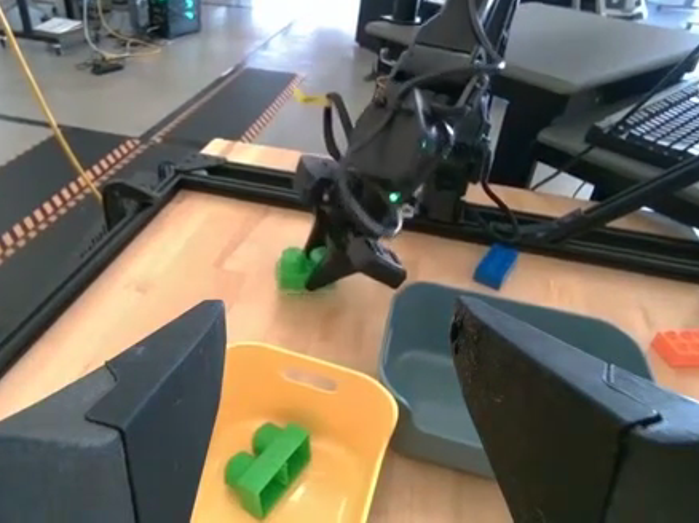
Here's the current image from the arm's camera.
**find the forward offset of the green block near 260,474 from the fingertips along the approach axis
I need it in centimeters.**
19.1 cm

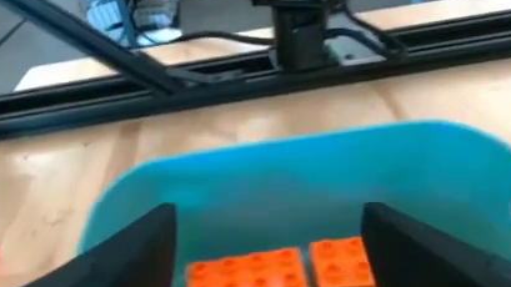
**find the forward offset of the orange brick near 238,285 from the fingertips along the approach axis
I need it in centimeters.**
7.3 cm

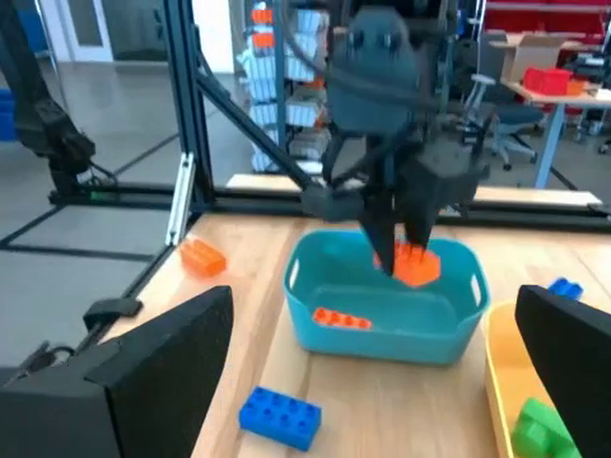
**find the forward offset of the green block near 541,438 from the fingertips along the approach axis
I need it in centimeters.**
14.0 cm

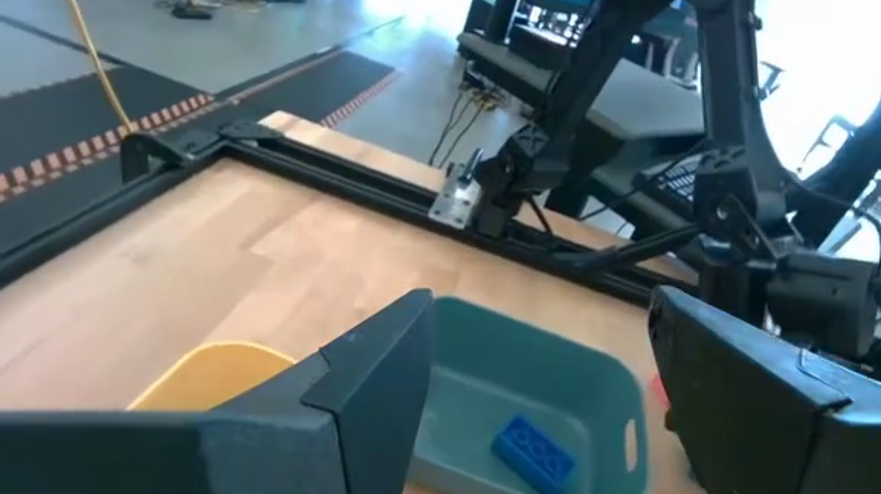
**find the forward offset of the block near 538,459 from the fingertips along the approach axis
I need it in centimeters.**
21.9 cm

